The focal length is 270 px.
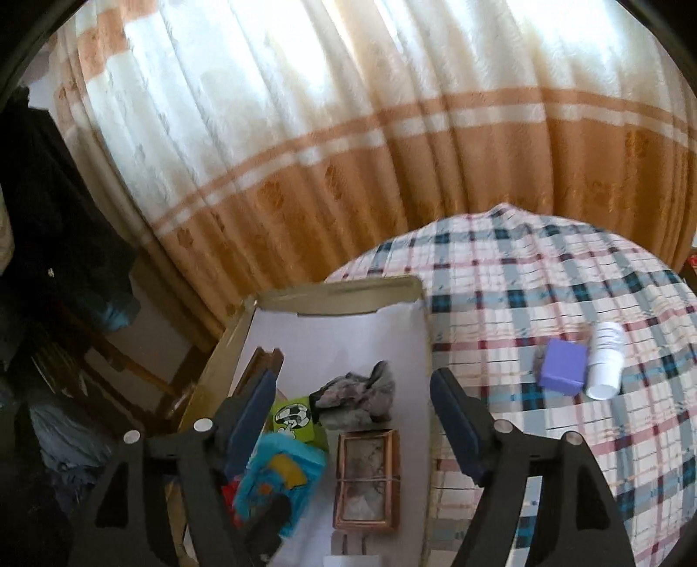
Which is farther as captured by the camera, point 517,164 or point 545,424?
point 517,164

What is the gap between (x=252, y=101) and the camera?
1.542ft

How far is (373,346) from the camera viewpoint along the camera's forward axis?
0.246 meters

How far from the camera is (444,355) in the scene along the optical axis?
0.226m

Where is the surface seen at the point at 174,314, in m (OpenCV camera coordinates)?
(-0.860, 0.065, 1.099)

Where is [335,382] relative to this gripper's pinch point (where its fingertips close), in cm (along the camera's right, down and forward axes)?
(-1.4, 2.9, 8.0)

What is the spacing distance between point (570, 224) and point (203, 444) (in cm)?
42.2

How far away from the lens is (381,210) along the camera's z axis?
579 mm

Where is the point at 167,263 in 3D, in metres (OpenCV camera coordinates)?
(-0.718, -0.147, 0.862)

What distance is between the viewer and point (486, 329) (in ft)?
0.741

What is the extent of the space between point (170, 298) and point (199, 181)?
0.692 m

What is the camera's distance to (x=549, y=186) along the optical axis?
368 mm

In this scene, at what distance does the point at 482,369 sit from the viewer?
0.658 feet

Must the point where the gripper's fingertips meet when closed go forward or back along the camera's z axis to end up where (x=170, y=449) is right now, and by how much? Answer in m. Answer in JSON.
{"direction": "back", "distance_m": 0.073}

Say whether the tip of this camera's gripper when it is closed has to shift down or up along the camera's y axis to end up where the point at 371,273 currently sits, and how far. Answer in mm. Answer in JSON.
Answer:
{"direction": "up", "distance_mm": 70}

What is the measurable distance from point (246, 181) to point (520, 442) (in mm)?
668

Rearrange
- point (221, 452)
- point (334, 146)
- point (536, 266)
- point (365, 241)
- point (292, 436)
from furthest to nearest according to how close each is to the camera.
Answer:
point (365, 241)
point (334, 146)
point (536, 266)
point (292, 436)
point (221, 452)

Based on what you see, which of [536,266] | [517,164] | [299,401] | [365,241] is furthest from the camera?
[365,241]

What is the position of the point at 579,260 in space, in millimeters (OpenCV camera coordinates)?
(265, -47, 224)

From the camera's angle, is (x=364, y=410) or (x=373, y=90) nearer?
(x=364, y=410)

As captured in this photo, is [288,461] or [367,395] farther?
[367,395]

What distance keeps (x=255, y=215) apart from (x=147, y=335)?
950mm

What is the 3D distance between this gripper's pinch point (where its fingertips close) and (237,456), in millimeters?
73

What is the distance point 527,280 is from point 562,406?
0.143 m

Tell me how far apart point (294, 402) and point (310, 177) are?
0.470 metres

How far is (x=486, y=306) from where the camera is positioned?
0.794 ft

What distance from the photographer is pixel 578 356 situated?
0.149m
